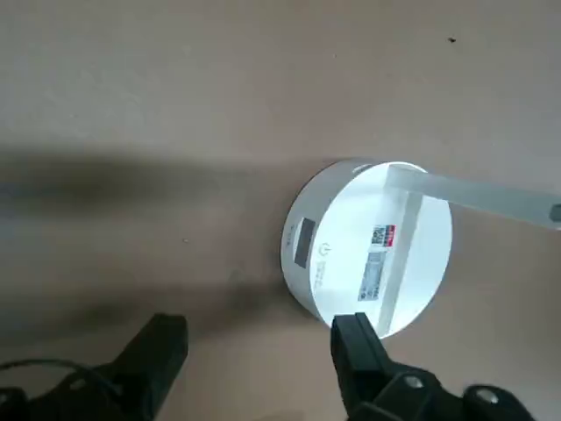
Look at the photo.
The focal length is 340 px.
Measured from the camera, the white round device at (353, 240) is 200 millimetres away.
